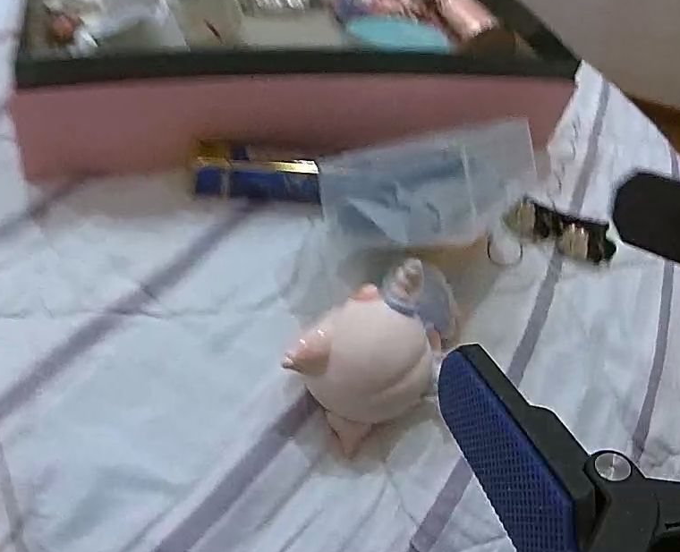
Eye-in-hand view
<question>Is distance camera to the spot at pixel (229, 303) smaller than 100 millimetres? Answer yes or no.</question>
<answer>no</answer>
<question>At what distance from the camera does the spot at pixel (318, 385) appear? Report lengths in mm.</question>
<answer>165</answer>
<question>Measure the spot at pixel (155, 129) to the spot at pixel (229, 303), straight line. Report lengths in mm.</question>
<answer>77</answer>
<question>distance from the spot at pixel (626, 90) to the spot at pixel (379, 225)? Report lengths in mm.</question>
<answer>2160</answer>
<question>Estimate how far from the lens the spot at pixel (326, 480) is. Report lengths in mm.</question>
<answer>165</answer>
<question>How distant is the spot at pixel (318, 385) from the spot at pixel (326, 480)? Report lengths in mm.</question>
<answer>31</answer>
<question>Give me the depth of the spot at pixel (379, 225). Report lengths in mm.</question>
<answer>188</answer>
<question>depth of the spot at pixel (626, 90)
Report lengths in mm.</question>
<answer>1892</answer>
